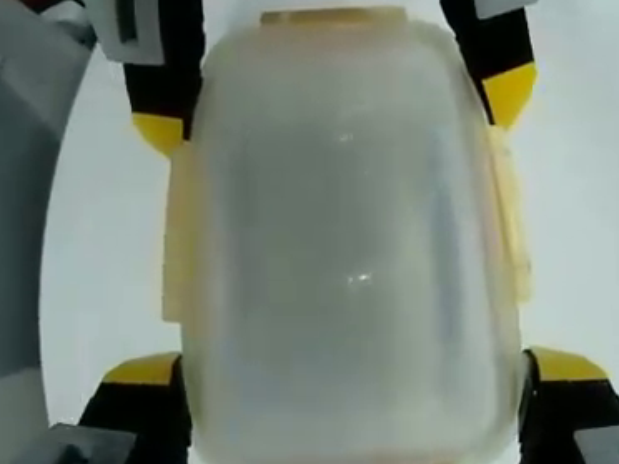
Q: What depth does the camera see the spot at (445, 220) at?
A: about 14.5cm
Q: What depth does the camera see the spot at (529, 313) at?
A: about 16.1cm
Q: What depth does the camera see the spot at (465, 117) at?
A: about 15.0cm
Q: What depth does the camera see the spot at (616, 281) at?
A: about 15.7cm
